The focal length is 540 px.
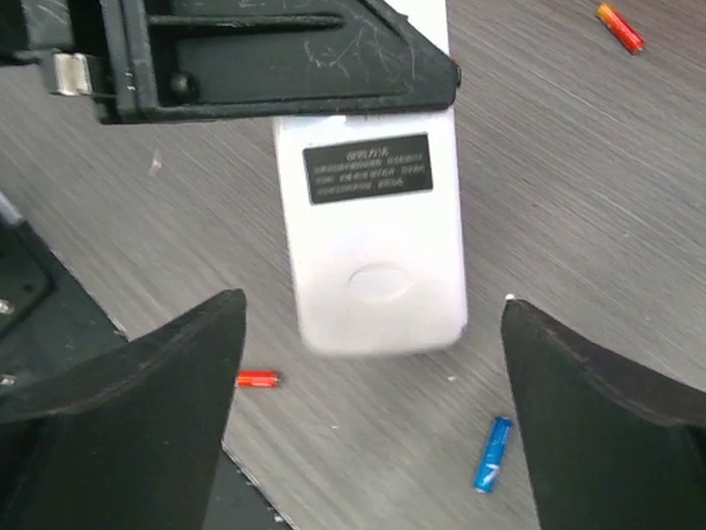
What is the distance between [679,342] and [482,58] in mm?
232

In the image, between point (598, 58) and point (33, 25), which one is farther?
point (598, 58)

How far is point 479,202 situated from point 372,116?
0.710 feet

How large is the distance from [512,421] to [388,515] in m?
0.09

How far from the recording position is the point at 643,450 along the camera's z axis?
0.07 meters

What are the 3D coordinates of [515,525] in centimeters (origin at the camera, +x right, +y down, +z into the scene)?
(9.1, 14.5, 29.7)

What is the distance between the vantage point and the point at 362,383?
0.34 meters

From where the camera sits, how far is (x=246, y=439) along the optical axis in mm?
340

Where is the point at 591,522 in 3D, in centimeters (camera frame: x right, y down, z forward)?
(3.9, 4.2, 8.6)

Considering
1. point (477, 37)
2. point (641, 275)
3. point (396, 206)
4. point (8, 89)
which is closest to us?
point (396, 206)

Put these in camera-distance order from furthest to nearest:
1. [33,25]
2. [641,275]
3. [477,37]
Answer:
[477,37] > [641,275] > [33,25]

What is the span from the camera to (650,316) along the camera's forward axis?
31.0cm

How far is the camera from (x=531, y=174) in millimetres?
349

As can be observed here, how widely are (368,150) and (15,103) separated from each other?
0.43 meters

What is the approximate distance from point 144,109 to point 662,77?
0.35m

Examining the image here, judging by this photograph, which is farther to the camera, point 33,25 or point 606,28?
point 606,28

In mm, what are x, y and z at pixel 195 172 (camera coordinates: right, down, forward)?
(-116, -69, 401)

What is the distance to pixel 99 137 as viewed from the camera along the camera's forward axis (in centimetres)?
42.8

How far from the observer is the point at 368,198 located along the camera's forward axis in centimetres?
15.6

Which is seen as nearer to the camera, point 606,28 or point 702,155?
point 702,155

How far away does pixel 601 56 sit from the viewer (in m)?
0.36

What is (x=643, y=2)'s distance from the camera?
14.39 inches

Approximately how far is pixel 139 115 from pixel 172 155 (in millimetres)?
292
